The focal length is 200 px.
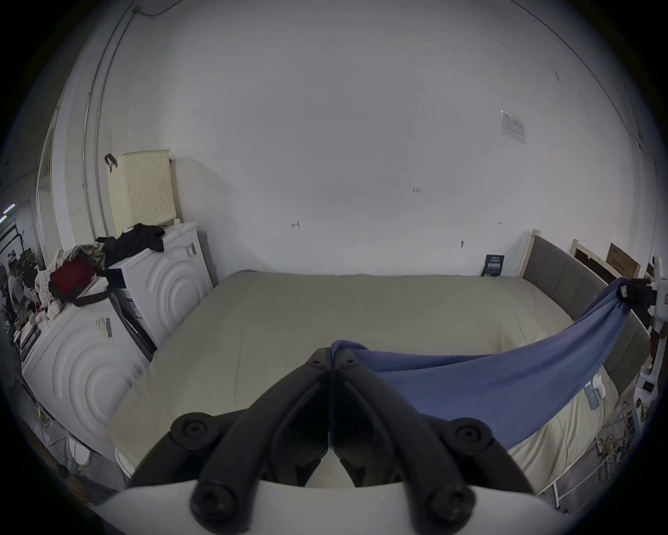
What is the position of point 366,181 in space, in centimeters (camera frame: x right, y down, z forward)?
(16.4, -43.9, 92.7)

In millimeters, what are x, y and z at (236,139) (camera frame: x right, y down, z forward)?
(-536, -708, 849)

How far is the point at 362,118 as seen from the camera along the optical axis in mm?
780

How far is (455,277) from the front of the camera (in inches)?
40.58

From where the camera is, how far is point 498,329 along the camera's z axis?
0.621 metres

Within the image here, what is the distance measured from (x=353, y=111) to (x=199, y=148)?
36.15 inches

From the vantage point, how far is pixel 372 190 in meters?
0.946

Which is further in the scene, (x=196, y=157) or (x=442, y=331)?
(x=196, y=157)

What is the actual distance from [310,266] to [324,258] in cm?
10.3

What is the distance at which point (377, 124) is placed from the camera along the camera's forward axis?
79.0 centimetres

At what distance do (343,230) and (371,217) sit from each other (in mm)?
165

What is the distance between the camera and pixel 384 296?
891 mm

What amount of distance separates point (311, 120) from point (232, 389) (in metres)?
1.161

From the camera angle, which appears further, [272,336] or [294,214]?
[294,214]

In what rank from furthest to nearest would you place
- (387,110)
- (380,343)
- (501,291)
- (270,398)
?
(501,291), (387,110), (380,343), (270,398)

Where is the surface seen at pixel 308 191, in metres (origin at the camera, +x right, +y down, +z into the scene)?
(-0.135, -0.398, 0.972)

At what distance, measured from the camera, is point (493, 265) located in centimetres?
106.2

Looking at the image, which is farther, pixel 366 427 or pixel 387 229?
pixel 387 229

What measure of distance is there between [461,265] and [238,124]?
1.561 m

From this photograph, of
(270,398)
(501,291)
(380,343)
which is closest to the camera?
(270,398)

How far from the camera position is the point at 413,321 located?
2.392 feet

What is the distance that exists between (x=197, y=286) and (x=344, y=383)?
3.966 ft

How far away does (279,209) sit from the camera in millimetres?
1023
